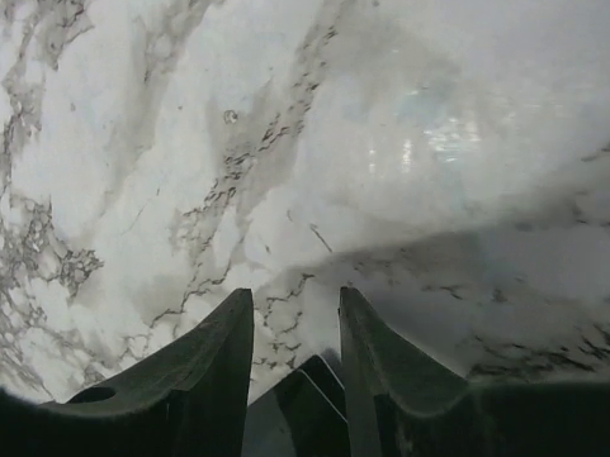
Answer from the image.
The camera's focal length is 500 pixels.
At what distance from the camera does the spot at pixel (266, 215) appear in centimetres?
Roughly 17.1 centimetres from the viewpoint.
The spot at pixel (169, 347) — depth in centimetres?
Around 9.8 centimetres.
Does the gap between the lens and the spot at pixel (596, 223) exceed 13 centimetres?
no
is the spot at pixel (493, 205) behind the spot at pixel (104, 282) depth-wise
no
